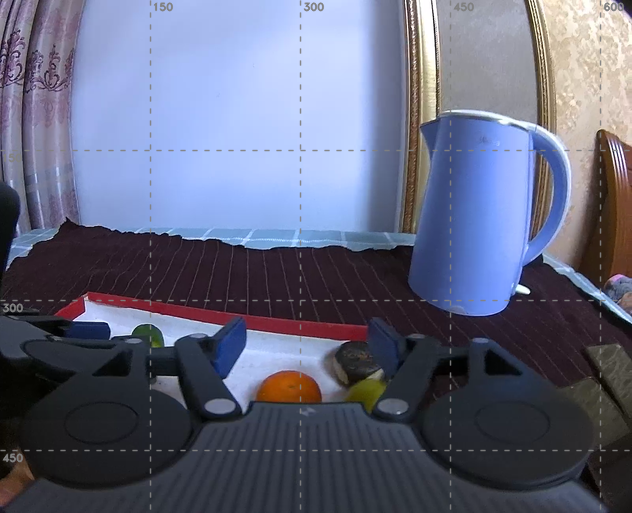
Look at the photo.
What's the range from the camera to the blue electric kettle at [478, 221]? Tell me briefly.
Somewhere near 27.6 centimeters.
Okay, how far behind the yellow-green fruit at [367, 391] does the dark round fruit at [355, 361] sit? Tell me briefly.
About 4.7 centimeters further away.
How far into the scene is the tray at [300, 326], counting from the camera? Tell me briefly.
Maybe 23.3 centimeters.
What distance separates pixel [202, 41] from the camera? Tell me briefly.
About 65.3 centimeters from the camera.
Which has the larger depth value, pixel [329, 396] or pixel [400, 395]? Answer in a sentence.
The farther one is pixel [329, 396].
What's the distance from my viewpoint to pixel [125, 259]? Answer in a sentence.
I'd estimate 41.4 centimeters.
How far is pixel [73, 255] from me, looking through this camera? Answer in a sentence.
Its depth is about 41.9 centimeters.
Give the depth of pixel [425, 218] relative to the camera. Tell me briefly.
Estimated at 33.4 centimeters.
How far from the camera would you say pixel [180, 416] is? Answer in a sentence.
Pixel [180, 416] sits about 5.0 centimeters away.
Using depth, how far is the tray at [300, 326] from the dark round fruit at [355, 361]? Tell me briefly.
Just about 5.5 centimeters.
